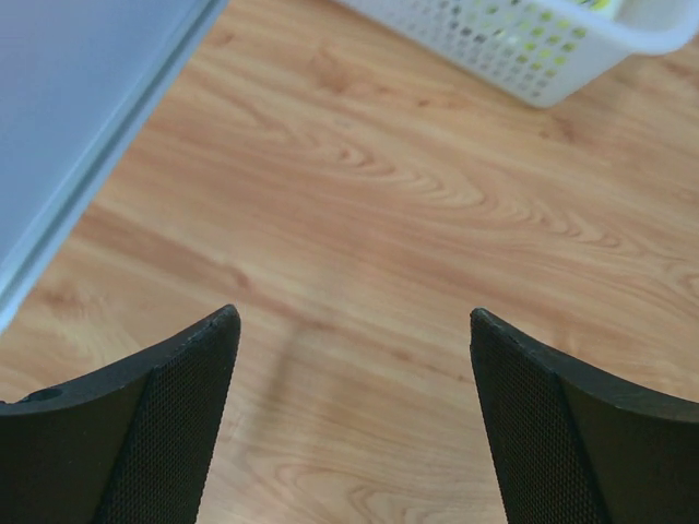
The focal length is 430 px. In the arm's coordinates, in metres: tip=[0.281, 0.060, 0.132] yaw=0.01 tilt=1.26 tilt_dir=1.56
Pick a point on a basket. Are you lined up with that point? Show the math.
Basket: pixel (540, 49)
Going straight down, the gripper lands at: (340, 373)
Offset right in the picture ≈ 0.118 m
Offset up in the picture ≈ 0.191 m
Picture right, in the arm's axes = (cos(yaw), sin(yaw)) = (cos(0.01), sin(0.01)) = (1.000, 0.010)
Picture up, in the arm's axes = (-sin(yaw), cos(yaw)) = (-0.010, 1.000)
Move = offset right × picture right + offset up × picture up = 0.118 × (1.000, 0.010) + 0.191 × (-0.010, 1.000) = (0.116, 0.192) m
Target = tip + move = (0.281, 0.060) + (0.116, 0.192) = (0.397, 0.252) m
Length of the move = √(0.116² + 0.192²) = 0.224 m
Lined up (within 0.02 m)? 0.224 ≥ 0.02, so no
